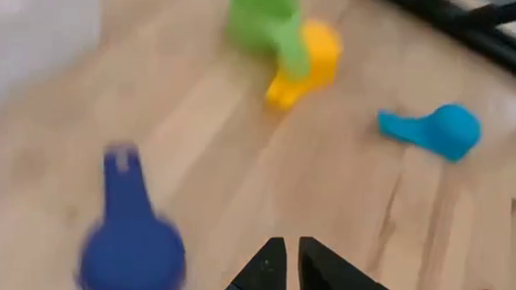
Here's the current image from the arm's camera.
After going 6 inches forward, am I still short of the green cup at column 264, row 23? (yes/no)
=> yes
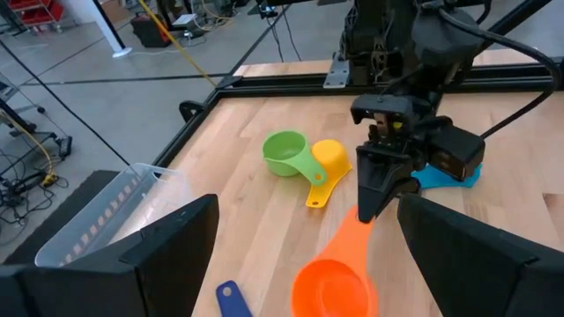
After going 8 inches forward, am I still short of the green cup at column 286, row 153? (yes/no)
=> yes
